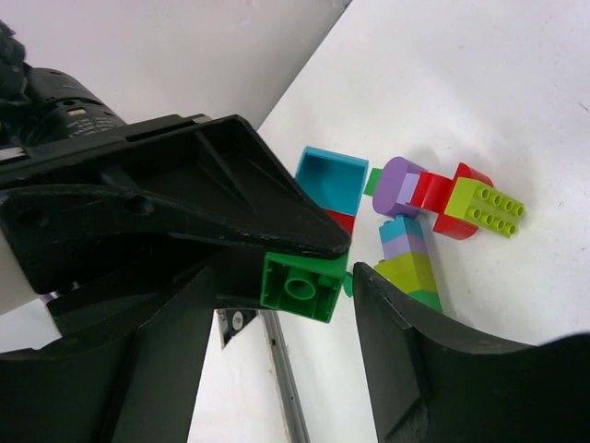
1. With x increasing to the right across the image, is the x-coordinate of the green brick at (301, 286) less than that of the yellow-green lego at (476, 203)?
Yes
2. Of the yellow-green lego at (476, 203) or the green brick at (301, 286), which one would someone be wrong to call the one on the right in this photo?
The green brick
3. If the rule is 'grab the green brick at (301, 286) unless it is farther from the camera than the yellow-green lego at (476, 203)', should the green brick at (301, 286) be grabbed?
Yes
